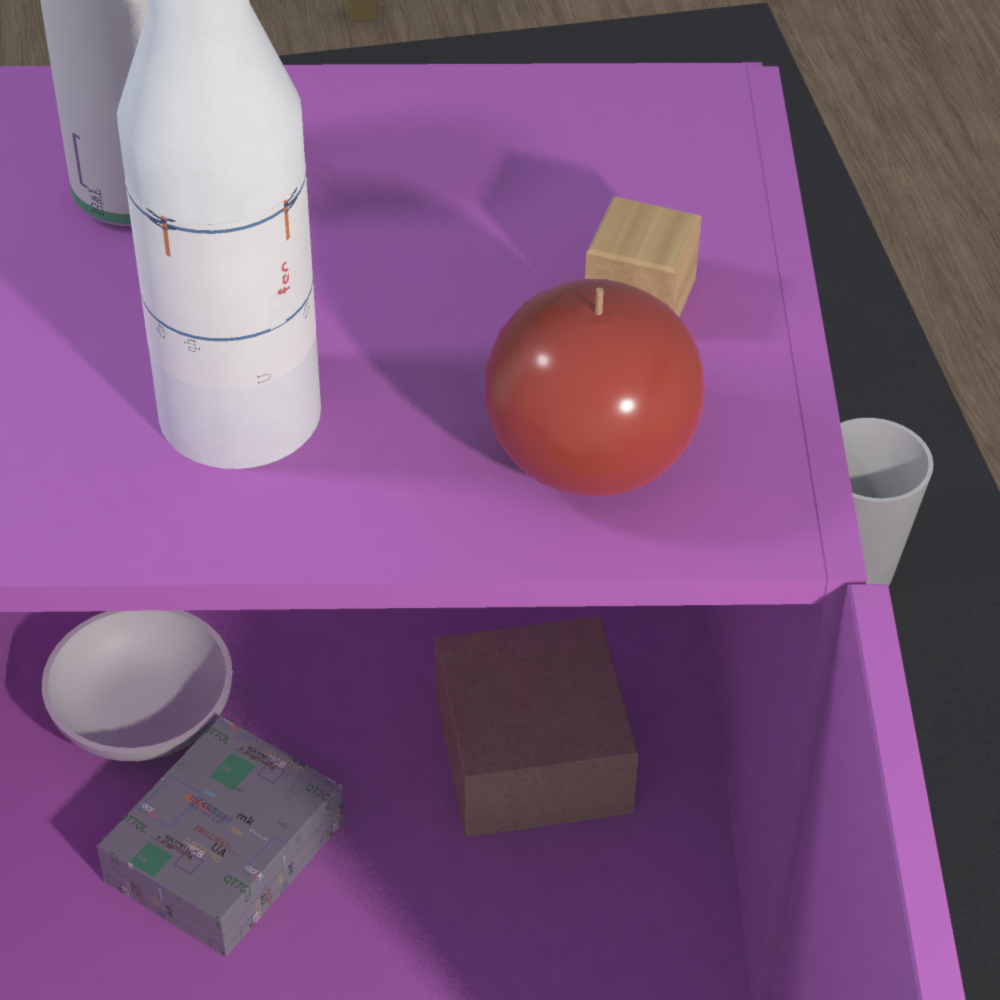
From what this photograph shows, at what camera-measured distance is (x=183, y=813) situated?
1.042 metres

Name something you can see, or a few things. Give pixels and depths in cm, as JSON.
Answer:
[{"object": "cube", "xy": [647, 250], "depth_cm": 86.1}]

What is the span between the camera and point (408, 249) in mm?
914

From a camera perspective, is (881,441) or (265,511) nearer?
(265,511)

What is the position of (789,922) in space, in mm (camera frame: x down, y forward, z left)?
(173, 942, -119)

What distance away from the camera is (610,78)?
99.2cm

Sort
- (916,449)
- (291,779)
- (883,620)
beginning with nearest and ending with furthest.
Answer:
(883,620) → (291,779) → (916,449)

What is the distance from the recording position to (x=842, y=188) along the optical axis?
1.875 m

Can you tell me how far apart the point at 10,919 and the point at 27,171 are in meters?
0.339

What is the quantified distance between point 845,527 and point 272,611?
0.426 m

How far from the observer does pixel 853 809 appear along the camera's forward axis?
79.1cm

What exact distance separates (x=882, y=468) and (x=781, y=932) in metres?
0.646

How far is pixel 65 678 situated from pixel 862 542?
61.1 cm

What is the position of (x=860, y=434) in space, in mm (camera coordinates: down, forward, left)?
(-44, 1543, -242)

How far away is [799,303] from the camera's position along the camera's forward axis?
894mm

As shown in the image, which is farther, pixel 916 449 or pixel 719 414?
pixel 916 449

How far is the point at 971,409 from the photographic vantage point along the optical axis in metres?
2.862

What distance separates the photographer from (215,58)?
0.714 metres
